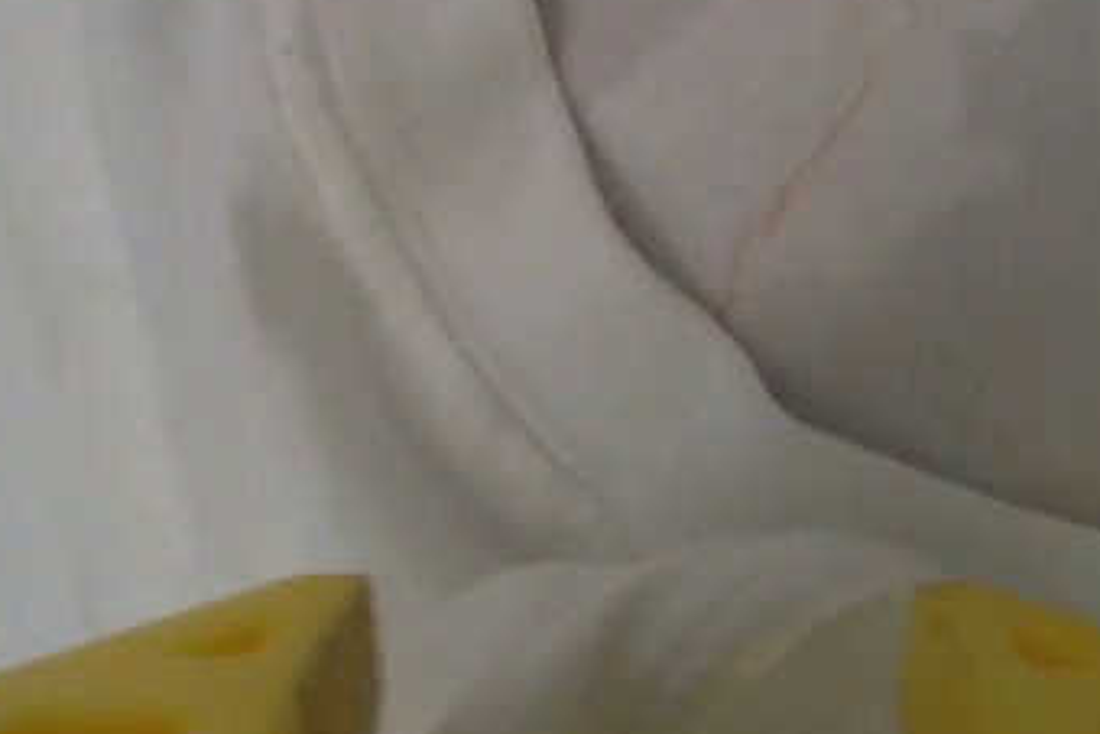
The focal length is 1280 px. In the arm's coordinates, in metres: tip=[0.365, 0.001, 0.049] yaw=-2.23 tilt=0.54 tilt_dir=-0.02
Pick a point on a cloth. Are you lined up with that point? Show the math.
Cloth: pixel (105, 235)
Where the gripper would land: (707, 567)
Offset right in the picture ≈ -0.079 m
Offset up in the picture ≈ 0.026 m
Picture right, in the arm's axes = (cos(yaw), sin(yaw)) = (cos(-2.23), sin(-2.23)) = (-0.612, -0.790)
Picture up, in the arm's axes = (-sin(yaw), cos(yaw)) = (0.790, -0.612)
Move = offset right · picture right + offset up · picture up = -0.079 · (-0.612, -0.790) + 0.026 · (0.790, -0.612) = (0.069, 0.046) m
New position = tip + move = (0.365, 0.001) + (0.069, 0.046) = (0.434, 0.047) m
Distance to move = √(0.069² + 0.046²) = 0.083 m
Lined up (within 0.02 m)? 0.083 ≥ 0.02, so no
